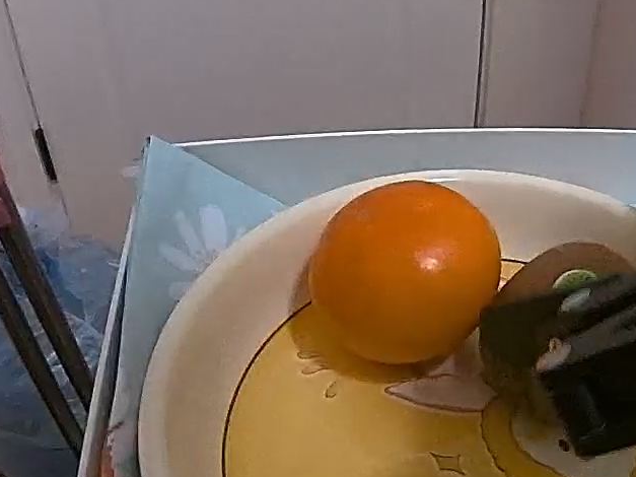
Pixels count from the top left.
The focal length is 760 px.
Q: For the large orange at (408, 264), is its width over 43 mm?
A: Yes
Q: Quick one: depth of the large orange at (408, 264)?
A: 8.4 in from the camera.
